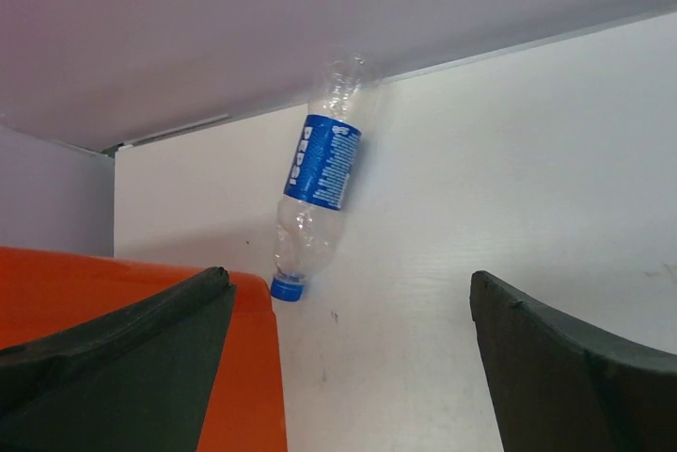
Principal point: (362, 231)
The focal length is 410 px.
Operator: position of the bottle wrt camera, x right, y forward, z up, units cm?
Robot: [-4.7, 37.1, 0.9]
